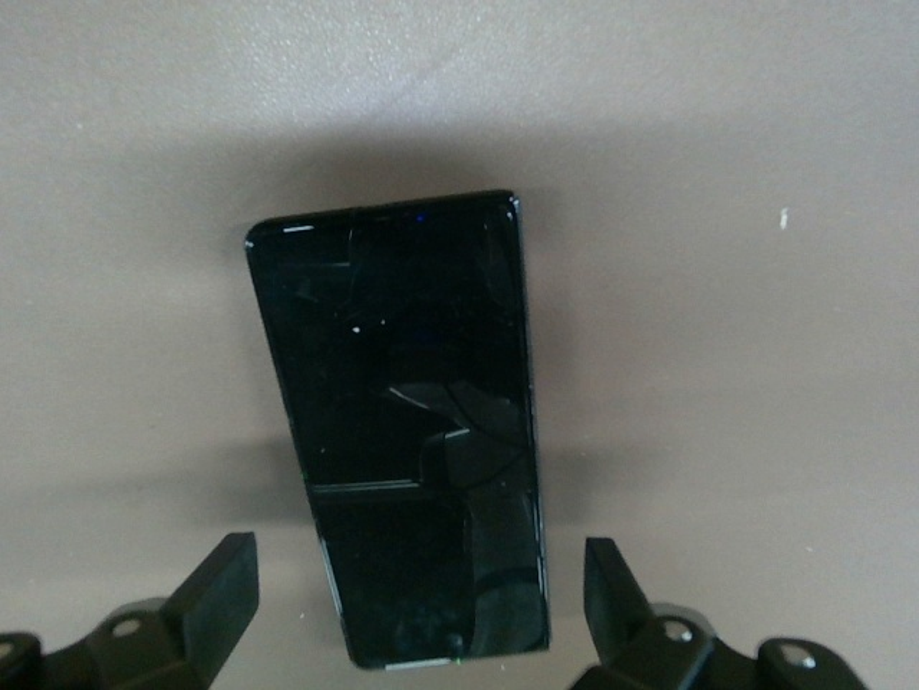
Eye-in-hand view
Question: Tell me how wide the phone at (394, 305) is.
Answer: 0.070 m

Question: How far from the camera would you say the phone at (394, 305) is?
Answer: 0.145 m

